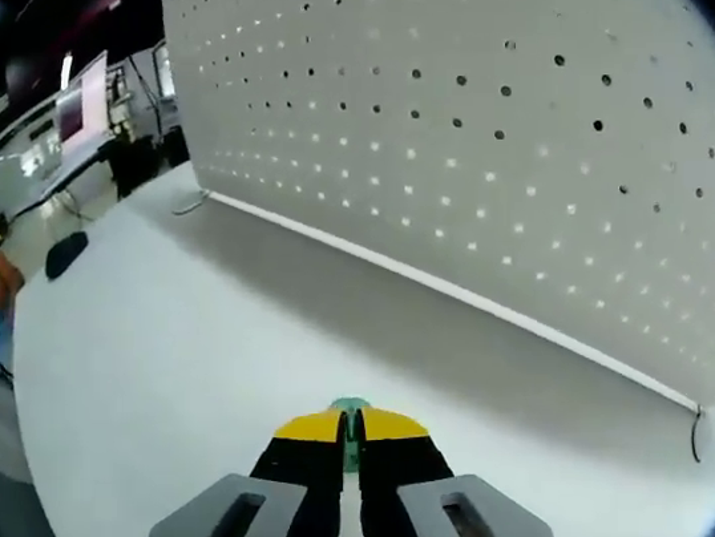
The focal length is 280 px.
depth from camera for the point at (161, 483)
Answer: I'd estimate 10.1 cm.
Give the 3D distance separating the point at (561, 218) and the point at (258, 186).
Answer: They're about 27.1 cm apart.
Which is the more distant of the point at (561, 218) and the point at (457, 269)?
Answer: It's the point at (457, 269).
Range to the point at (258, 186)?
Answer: Somewhere near 27.5 cm.
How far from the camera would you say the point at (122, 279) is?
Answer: 23.3 cm or so.
